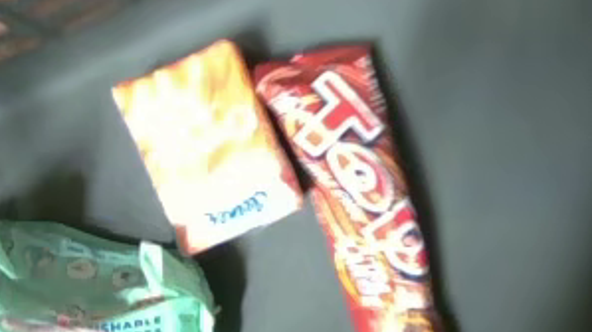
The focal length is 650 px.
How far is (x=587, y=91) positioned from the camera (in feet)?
0.914

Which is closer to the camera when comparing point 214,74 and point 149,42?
point 214,74

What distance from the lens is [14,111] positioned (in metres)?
0.285

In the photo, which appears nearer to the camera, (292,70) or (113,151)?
(292,70)

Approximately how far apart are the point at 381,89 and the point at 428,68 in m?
0.023

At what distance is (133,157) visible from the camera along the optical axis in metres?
0.286

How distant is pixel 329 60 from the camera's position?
0.873ft

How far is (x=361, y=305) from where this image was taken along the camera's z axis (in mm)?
277

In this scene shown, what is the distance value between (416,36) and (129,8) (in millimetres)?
121

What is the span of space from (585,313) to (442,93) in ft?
0.393

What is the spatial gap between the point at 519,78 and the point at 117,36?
0.573 feet

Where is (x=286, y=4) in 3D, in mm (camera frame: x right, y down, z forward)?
(-4, -69, 277)

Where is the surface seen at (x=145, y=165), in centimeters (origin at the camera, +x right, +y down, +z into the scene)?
(-6.5, -0.1, 28.6)

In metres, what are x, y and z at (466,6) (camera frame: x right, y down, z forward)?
(0.075, -0.070, 0.276)

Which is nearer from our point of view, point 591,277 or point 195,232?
point 195,232

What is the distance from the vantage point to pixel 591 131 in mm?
280

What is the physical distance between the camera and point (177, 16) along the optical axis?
0.905 ft

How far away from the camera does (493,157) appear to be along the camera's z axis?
28.2 centimetres

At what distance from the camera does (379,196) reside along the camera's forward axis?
26.1 centimetres

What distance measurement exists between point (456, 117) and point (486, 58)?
2.9 cm

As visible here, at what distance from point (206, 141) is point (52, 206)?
0.082m
